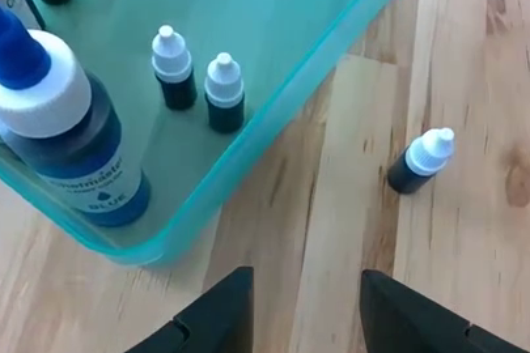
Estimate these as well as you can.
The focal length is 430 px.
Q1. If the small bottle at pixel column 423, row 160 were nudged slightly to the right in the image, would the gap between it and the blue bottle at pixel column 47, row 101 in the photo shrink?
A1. no

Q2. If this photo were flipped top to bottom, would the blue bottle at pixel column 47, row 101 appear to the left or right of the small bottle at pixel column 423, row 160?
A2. left

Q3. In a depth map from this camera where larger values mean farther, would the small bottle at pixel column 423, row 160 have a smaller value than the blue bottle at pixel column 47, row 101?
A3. no

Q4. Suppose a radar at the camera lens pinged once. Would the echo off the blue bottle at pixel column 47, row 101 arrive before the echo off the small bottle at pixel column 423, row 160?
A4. yes

